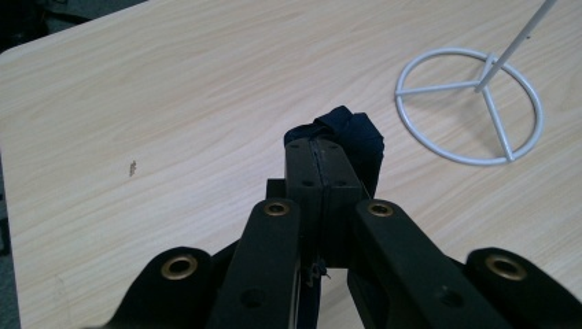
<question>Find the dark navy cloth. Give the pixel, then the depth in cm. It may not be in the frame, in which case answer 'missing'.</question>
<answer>column 353, row 137, 15.3 centimetres</answer>
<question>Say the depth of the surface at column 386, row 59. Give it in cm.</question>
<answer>Seen from the camera, the surface at column 386, row 59 lies at a depth of 32.0 centimetres.</answer>
